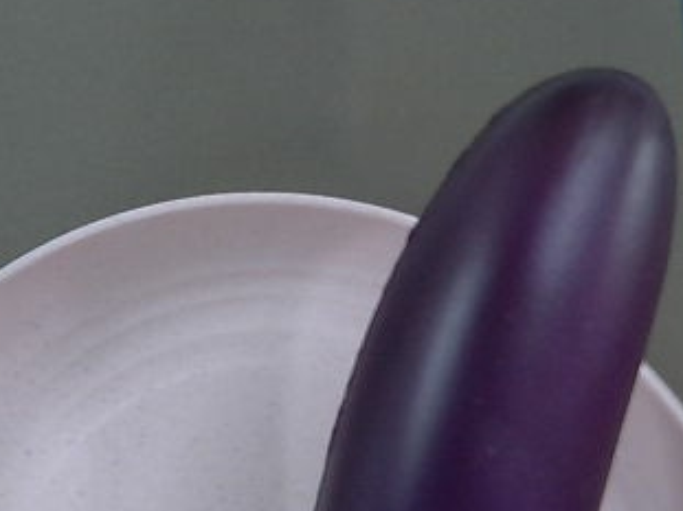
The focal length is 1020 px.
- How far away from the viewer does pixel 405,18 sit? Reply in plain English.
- Roughly 0.270 metres from the viewpoint.
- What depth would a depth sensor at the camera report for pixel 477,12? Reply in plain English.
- 0.268 metres from the camera.
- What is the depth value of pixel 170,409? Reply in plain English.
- Its depth is about 0.261 metres.
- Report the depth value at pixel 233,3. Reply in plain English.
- Roughly 0.276 metres.
